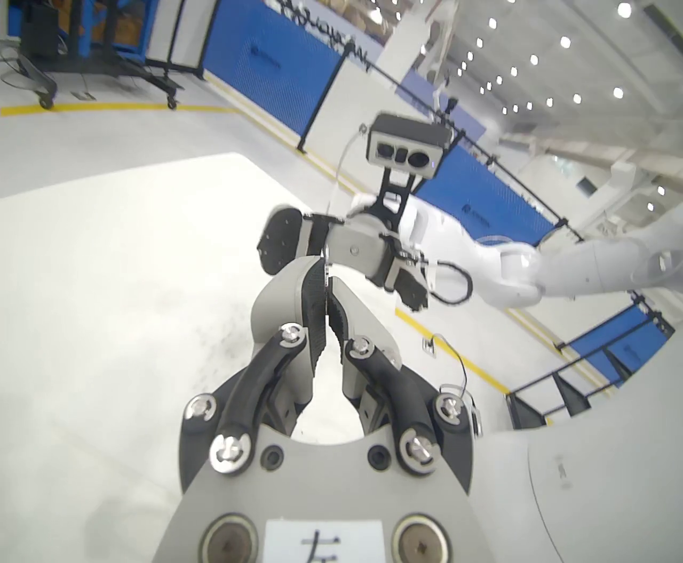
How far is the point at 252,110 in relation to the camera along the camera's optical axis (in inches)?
119.96

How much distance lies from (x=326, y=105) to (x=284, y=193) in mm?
2760

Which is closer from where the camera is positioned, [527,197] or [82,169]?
[82,169]

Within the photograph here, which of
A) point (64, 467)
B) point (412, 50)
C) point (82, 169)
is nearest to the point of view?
point (64, 467)

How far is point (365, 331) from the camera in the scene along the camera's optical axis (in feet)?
0.347

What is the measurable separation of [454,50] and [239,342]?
7204 millimetres

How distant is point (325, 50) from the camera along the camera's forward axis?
8.309 feet

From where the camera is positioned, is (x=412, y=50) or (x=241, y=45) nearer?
(x=241, y=45)

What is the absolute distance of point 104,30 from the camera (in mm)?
1596

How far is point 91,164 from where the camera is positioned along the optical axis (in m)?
1.260

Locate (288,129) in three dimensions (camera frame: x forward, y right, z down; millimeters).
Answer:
(3081, -540, -1879)

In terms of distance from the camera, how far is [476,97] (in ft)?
17.353

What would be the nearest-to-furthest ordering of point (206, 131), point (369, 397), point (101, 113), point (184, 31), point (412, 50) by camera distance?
point (369, 397) < point (101, 113) < point (206, 131) < point (184, 31) < point (412, 50)

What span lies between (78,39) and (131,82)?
1.793 feet

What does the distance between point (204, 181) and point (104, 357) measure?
407mm

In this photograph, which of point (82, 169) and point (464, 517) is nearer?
point (464, 517)

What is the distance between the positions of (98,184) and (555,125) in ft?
24.827

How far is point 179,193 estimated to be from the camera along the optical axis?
0.467m

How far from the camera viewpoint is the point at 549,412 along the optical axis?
2007mm

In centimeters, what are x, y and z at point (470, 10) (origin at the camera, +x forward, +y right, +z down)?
(411.2, 247.4, -487.3)

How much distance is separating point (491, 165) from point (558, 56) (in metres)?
3.099

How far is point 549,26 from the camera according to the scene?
129.55 inches

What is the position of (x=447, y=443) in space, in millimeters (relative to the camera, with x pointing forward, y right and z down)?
(71, 33, 46)
